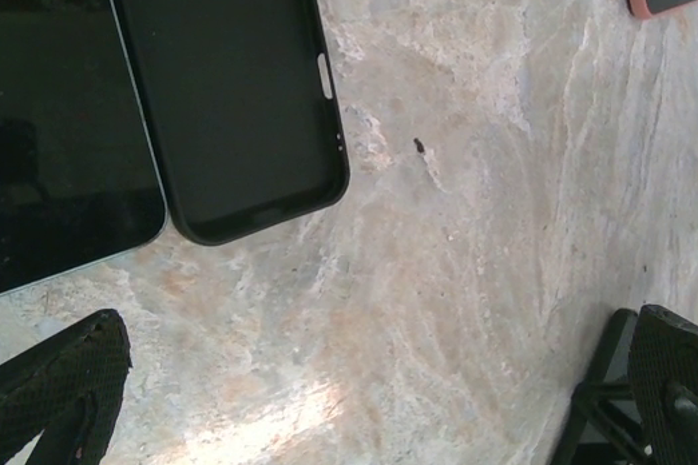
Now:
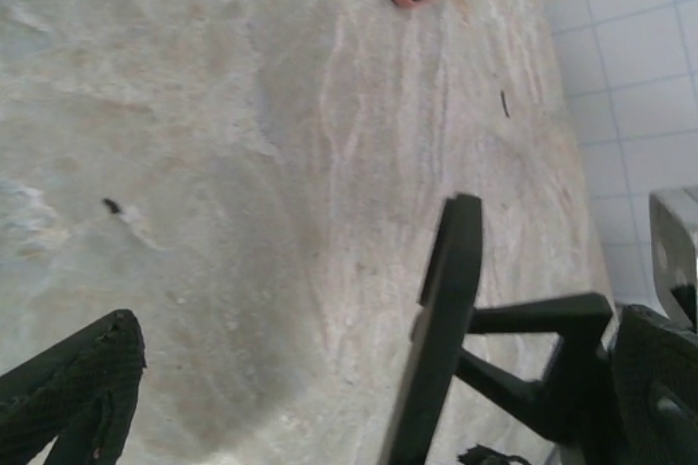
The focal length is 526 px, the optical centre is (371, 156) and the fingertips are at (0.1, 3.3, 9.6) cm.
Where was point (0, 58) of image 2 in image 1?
[370, 10]
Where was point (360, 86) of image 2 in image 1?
[595, 84]
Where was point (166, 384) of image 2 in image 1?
[432, 304]
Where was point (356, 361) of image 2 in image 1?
[559, 333]
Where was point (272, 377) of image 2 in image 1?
[500, 325]
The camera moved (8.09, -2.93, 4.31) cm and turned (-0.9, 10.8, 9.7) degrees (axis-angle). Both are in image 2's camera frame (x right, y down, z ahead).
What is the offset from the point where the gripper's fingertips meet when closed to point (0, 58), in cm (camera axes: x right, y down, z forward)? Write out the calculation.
Match in image 1: (370, 10)
Lens distortion: small
Without the rotation = (370, 10) rotated by (0.9, -10.8, -9.7) degrees = (244, 8)
Shift in x = 244 - 0 = 244 px
Pixels from centre = 244 - 371 = -127 px
Depth = (focal length × move right - pixels from centre × move ahead) / shift = (526 × 8.09 - (-127) × 4.31) / 244 = (4255.34 - (-547.37)) / 244 = 4802.71 / 244 = 19.7 cm
Right of the camera ≈ -14.1 cm
Down from the camera ≈ -3.7 cm
From the fingertips = (right, down, depth) - fingertips = (-14.1, -3.7, 19.7) - (0.1, 3.3, 9.6) = (-14.2, -7.0, 10.1) cm
Is that point where the fingertips would close? no
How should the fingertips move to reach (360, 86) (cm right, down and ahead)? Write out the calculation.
Match in image 1: (595, 84)
Lens distortion: small
Without the rotation = (595, 84) rotated by (0.9, -10.8, -9.7) degrees = (471, 53)
Shift in x = 471 - 360 = 111 px
Pixels from centre = 471 - 371 = 100 px
Depth = (focal length × move right - pixels from centre × move ahead) / shift = (526 × 8.09 - 100 × 4.31) / 111 = (4255.34 - 431) / 111 = 3824.34 / 111 = 34.5 cm
Right of the camera = (x - centre x) × depth / focal length = (360 - 371) × 34.5 / 526 = -0.7 cm
Down from the camera = (y - centre y) × depth / focal length = (86 - 156) × 34.5 / 526 = -4.6 cm
From the fingertips = (right, down, depth) - fingertips = (-0.7, -4.6, 34.5) - (0.1, 3.3, 9.6) = (-0.8, -7.9, 24.9) cm
Is that point where the fingertips would close? no
